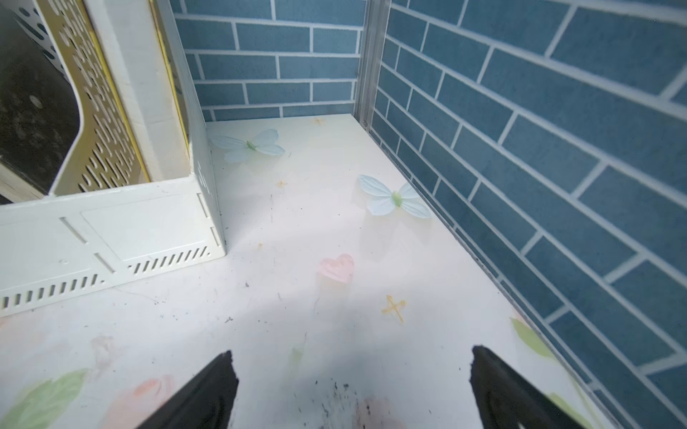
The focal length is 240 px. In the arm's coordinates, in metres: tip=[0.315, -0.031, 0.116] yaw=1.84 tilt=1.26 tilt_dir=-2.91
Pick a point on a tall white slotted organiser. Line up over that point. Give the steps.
Tall white slotted organiser: at (112, 231)
Where the gripper would land: (330, 415)
Gap right in the picture ≈ -0.175 m
Gap up in the picture ≈ 0.093 m
Picture right, in the arm's axes = (cos(yaw), sin(yaw)) = (cos(1.84), sin(1.84)) = (-0.266, 0.964)
Picture up, in the arm's axes = (-sin(yaw), cos(yaw)) = (-0.964, -0.266)
Move = gap right × picture right + gap up × picture up = -0.175 × (-0.266, 0.964) + 0.093 × (-0.964, -0.266) = (-0.043, -0.193) m
Target = tip + move = (0.315, -0.031) + (-0.043, -0.193) = (0.272, -0.224) m
Length of the move = √((-0.043)² + (-0.193)²) = 0.198 m
Lined up before moving (within 0.02 m)? 0.198 ≥ 0.02, so no
